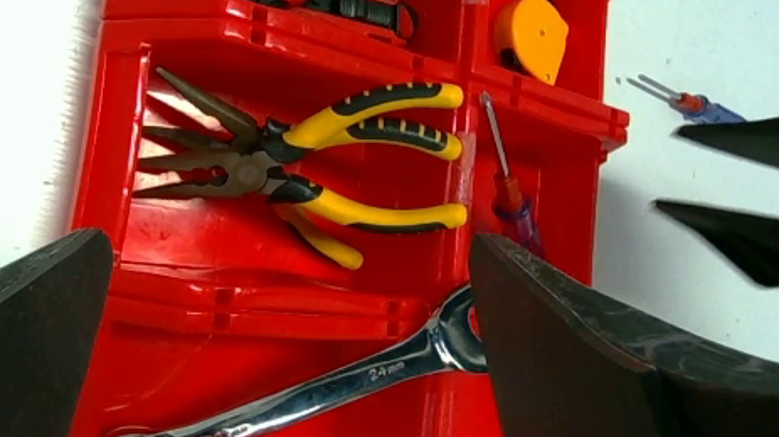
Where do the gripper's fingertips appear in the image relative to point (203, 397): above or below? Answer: above
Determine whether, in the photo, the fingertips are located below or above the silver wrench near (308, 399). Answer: above
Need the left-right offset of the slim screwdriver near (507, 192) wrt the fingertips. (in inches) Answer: 4.7 in to the right
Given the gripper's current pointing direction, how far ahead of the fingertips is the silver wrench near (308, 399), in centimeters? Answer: 3.3 cm
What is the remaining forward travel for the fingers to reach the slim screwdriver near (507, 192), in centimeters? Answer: 15.5 cm
